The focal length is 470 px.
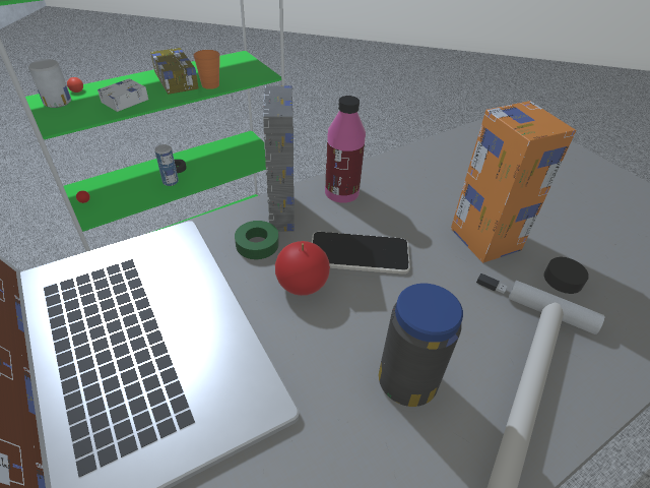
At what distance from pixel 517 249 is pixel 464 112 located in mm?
2254

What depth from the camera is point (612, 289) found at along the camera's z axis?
652mm

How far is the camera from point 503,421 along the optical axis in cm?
50.5

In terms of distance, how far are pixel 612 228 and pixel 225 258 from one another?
0.61m

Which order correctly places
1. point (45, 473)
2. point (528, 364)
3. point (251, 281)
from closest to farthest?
point (45, 473)
point (528, 364)
point (251, 281)

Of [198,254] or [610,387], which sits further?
[198,254]

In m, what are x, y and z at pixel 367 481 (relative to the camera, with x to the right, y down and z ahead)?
(0.041, 0.230, 0.455)

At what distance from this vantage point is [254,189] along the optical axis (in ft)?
6.98

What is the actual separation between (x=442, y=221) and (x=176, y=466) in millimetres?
507

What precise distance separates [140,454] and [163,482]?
37mm

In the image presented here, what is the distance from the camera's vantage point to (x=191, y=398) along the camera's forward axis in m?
0.50

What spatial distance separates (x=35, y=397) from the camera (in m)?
0.49

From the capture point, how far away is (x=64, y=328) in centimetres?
55.4

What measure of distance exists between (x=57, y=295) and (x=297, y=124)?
6.920ft

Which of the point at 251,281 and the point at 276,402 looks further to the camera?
the point at 251,281

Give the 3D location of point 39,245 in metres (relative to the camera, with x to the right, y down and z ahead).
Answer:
(-1.106, 0.006, 1.816)

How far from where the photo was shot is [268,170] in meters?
0.63

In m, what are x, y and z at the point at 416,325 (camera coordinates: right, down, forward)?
(0.083, 0.074, 0.426)

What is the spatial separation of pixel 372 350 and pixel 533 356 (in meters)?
0.18

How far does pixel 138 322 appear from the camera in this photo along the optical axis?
1.854 feet

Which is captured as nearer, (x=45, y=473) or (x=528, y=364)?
(x=45, y=473)

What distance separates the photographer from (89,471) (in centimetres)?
44.0

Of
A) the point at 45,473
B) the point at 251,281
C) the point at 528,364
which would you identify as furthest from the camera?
the point at 251,281
